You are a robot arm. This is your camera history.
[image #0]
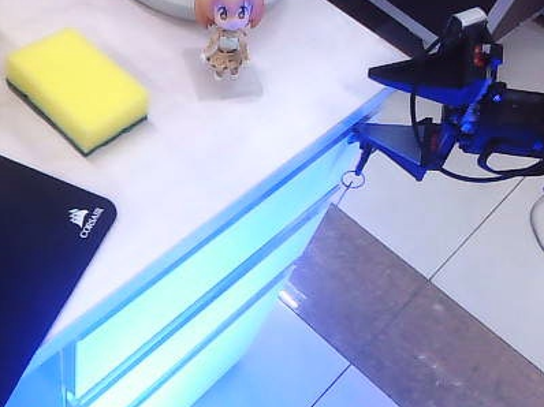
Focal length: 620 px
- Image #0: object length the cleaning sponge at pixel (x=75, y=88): 11 cm
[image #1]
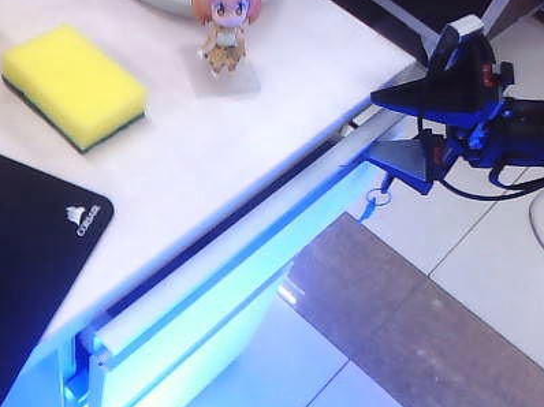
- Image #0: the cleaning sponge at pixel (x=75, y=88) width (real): 7 cm
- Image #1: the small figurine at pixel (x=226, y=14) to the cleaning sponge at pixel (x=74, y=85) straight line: 13 cm
